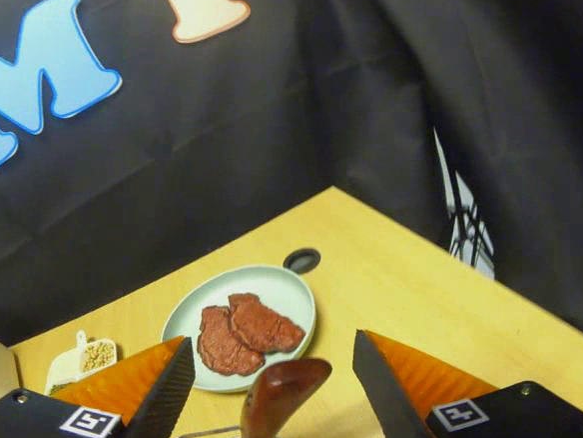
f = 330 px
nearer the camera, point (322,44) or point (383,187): Point (322,44).
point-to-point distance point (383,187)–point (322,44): 37.2 centimetres.
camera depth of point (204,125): 55.6 centimetres.
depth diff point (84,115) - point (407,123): -16.5 centimetres.
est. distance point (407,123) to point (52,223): 76.7 centimetres.
